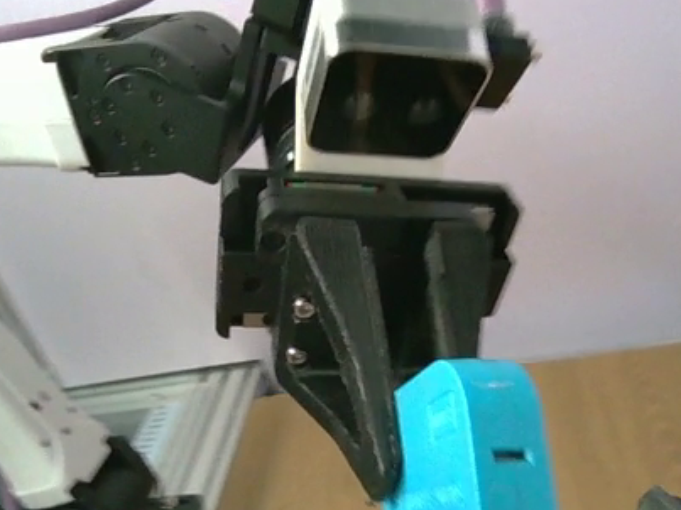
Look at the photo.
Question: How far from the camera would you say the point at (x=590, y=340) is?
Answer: ~0.723 m.

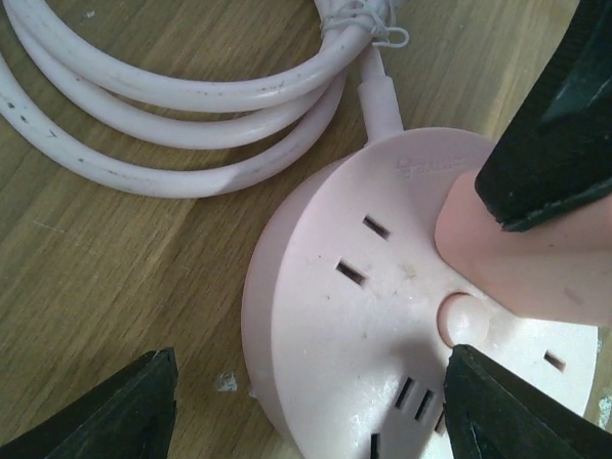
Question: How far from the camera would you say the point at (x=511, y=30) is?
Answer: ~0.159 m.

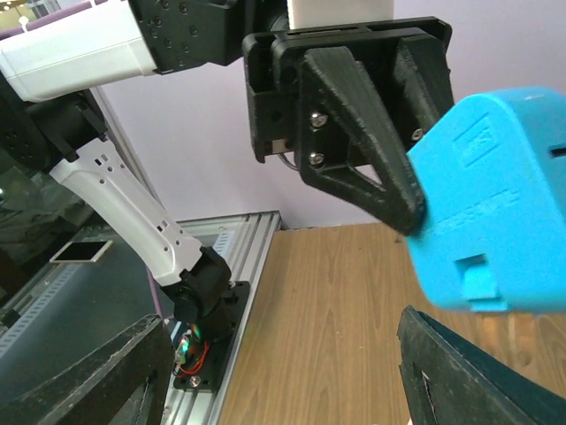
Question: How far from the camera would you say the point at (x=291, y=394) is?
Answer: ~0.443 m.

